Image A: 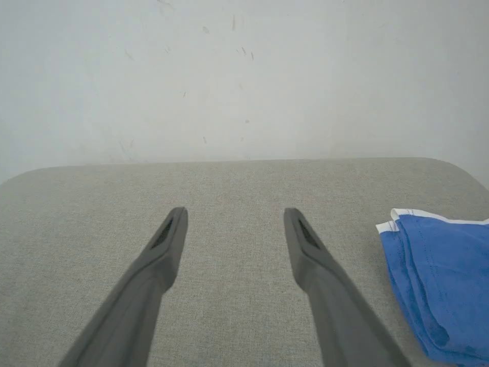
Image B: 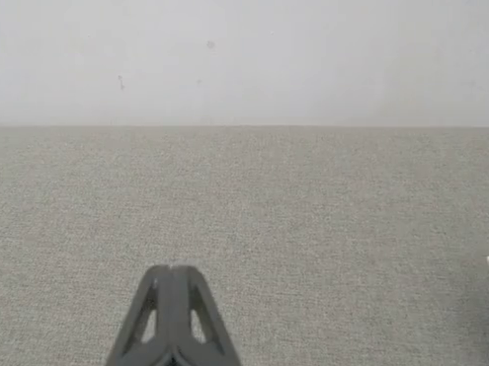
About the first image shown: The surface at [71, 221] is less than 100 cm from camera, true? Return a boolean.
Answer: true
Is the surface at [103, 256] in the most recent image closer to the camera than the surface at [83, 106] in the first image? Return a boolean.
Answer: true
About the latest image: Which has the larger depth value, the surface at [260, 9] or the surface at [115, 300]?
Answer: surface at [260, 9]
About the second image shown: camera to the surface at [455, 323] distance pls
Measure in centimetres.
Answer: 29.4
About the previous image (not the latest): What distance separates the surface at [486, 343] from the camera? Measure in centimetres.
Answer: 19.7
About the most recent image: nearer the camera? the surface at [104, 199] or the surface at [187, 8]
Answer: surface at [104, 199]
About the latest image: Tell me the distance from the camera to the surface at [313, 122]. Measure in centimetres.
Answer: 68.2
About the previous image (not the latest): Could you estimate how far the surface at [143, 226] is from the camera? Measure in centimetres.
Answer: 38.4
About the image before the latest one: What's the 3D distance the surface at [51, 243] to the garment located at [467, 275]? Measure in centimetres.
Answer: 53.4
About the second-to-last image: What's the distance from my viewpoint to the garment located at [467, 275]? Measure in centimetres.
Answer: 24.6
